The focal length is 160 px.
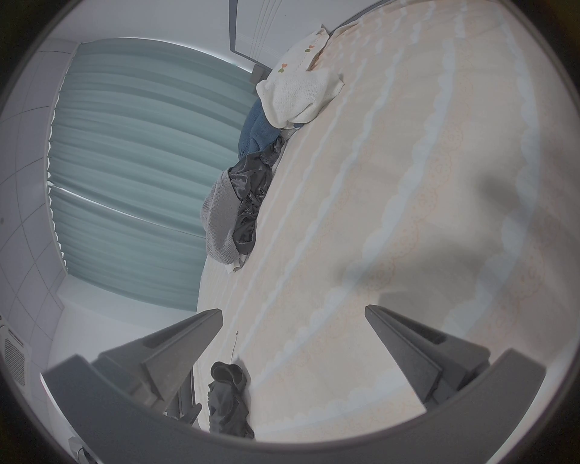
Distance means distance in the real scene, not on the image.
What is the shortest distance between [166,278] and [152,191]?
49.42 inches

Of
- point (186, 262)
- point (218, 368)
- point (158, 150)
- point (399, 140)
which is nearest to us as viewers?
point (399, 140)

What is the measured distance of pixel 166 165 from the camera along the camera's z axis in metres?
1.137

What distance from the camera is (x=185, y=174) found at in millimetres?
1250

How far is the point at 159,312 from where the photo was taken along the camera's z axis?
1.912 m

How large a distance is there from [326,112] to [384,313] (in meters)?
0.294

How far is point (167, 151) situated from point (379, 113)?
1.624m

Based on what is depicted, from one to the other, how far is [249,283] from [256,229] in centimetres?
12.0

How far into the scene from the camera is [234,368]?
0.712 ft

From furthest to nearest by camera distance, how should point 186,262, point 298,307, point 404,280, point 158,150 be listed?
point 186,262 → point 158,150 → point 298,307 → point 404,280

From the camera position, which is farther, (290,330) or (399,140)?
(290,330)

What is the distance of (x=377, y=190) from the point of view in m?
0.119

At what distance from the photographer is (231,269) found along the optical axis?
371 millimetres

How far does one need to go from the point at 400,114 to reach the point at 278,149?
0.285m

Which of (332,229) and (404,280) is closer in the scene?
(404,280)

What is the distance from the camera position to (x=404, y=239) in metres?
0.091

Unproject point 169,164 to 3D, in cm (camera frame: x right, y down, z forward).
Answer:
(-110.0, -62.0, 114.1)

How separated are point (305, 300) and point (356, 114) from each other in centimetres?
23.0

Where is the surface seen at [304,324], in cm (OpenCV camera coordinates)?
(1.6, 9.4, 14.6)

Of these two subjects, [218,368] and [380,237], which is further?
[218,368]

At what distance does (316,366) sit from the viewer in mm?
116

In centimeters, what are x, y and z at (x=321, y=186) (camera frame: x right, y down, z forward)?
(3.9, -5.6, 18.7)

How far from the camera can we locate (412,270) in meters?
0.081
